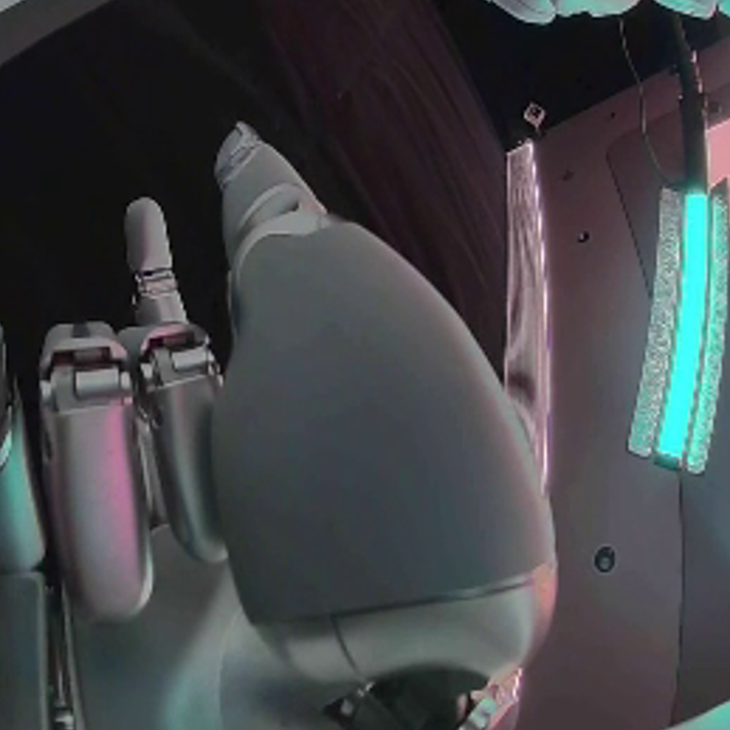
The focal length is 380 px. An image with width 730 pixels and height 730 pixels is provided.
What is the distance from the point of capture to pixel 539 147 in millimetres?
2590

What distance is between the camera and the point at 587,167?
2.17 metres

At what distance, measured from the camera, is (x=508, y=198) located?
2.48m

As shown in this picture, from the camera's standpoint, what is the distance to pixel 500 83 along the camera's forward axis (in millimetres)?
2465

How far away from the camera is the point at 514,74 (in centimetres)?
241.0

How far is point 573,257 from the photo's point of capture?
1943 mm

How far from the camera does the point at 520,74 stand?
2.41 meters
